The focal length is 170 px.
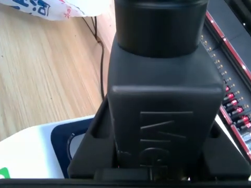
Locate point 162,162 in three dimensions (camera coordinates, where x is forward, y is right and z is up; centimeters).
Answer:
(7.5, 1.7, -3.1)

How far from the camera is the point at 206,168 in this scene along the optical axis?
6.8 cm

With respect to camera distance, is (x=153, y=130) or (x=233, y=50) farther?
(x=233, y=50)

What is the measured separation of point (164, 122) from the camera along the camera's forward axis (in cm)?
6.0

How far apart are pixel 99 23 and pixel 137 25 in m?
0.531

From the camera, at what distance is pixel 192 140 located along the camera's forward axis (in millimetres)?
65

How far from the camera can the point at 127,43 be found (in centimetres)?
6.2

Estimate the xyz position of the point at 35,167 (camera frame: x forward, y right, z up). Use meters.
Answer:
(0.103, -0.052, -0.043)

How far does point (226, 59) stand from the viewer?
169.9 cm

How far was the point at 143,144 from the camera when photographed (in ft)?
0.223

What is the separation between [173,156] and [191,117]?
0.023m

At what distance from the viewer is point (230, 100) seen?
1.617m

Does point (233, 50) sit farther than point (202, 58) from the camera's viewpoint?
Yes

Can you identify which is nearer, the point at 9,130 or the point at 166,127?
the point at 166,127

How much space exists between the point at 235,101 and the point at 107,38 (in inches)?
62.18

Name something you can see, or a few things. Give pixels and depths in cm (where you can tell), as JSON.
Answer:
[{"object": "scanner", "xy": [18, 156]}, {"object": "bottle", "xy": [243, 121], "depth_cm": 154.8}]

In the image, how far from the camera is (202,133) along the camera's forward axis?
6.3 centimetres
